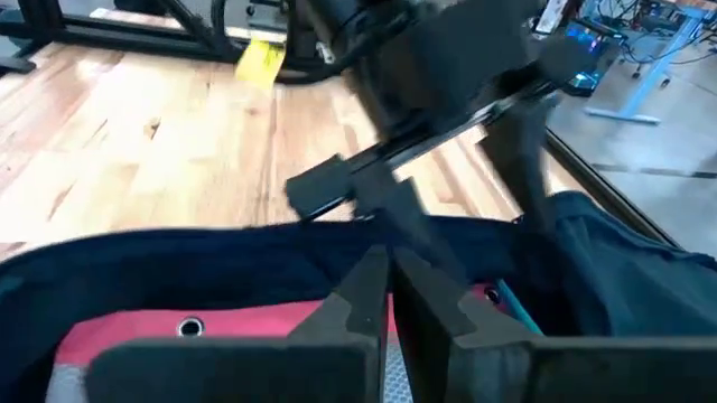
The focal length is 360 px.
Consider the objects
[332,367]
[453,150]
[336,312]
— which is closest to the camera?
[332,367]

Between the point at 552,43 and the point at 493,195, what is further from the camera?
the point at 493,195

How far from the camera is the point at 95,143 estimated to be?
369mm

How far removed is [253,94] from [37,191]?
0.907 feet

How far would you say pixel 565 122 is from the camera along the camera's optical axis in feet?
8.21

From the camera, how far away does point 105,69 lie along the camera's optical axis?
1.594 feet

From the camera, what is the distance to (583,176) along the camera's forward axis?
49.6 cm

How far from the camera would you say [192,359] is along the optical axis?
34 mm

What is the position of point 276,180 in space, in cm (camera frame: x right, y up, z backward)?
(-8.2, 2.0, -37.7)

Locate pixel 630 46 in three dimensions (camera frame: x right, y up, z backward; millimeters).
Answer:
(2162, 1212, -2852)

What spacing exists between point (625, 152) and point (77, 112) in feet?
9.15

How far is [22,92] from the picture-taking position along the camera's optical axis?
412 millimetres

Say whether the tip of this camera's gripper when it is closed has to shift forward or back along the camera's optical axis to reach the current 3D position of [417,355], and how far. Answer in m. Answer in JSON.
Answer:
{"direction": "back", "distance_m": 0.030}

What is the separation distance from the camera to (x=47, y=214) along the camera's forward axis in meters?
0.29

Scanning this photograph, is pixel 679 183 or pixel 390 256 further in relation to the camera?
pixel 679 183

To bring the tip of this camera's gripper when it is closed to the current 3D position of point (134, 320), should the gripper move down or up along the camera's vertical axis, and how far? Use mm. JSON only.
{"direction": "down", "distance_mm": 50}

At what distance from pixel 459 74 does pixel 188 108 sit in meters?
0.40

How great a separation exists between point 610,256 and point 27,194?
471mm

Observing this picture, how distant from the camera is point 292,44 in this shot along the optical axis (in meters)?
0.58

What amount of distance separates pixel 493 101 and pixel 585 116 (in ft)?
9.70

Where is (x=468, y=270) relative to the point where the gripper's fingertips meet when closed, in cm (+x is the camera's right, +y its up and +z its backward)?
(7.6, -3.5, -17.1)

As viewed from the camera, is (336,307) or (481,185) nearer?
(336,307)

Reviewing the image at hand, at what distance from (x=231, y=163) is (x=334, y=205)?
9.71 inches

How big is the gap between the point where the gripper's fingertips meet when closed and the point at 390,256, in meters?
0.01

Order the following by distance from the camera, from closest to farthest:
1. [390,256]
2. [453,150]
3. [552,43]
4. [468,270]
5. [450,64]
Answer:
[390,256] → [450,64] → [552,43] → [468,270] → [453,150]

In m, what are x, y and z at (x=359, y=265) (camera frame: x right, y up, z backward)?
(0.001, -0.016, -0.089)

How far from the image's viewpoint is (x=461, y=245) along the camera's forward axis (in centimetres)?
27.7
